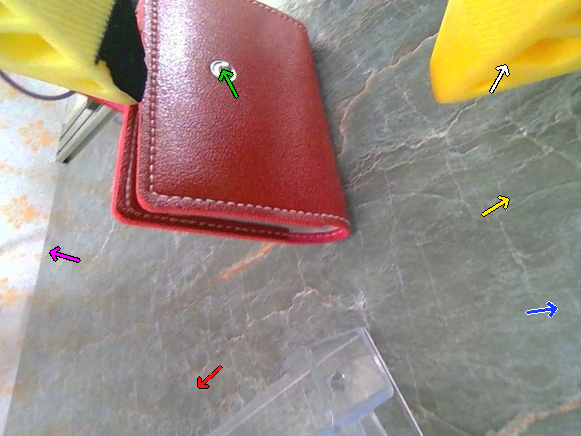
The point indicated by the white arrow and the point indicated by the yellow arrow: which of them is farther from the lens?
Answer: That would be the point indicated by the yellow arrow.
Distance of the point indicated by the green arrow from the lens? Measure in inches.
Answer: The point indicated by the green arrow sits about 4.9 inches away.
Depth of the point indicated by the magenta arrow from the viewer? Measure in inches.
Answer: I'd say 20.6 inches.
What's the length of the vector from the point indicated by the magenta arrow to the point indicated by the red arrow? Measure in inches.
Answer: Approximately 18.2 inches.
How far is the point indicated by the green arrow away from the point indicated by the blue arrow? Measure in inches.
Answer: Looks like 4.7 inches.
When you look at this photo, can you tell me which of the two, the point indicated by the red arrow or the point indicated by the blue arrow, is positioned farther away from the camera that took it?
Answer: The point indicated by the red arrow is further.
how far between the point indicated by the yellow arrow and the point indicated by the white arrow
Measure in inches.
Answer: Around 1.5 inches, point to point.
